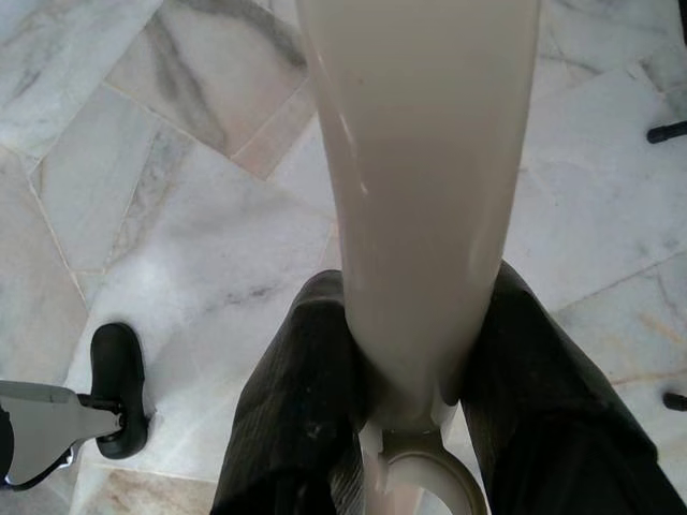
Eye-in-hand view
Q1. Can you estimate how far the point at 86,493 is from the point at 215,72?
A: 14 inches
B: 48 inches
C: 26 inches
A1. C

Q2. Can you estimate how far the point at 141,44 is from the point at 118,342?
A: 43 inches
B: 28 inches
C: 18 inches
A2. C

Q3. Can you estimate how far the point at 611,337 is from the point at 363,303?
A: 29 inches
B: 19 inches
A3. A

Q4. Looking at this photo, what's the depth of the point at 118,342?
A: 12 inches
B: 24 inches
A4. B

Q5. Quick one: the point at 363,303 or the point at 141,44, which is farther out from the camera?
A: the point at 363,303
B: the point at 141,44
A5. B

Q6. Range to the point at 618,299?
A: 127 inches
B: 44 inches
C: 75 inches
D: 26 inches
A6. D

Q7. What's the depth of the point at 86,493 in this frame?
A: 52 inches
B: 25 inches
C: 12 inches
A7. B

